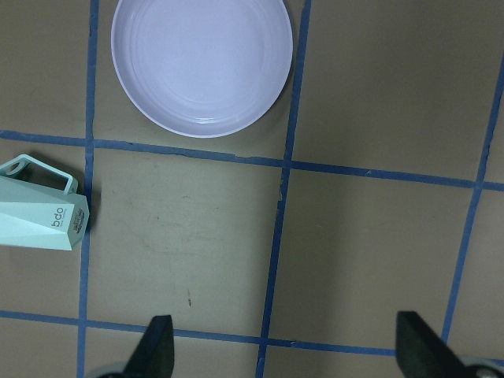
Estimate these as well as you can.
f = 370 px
**Would you say the plate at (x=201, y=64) is left or right of the gripper?**
left

**what is distance of the plate to the camera**
43 centimetres

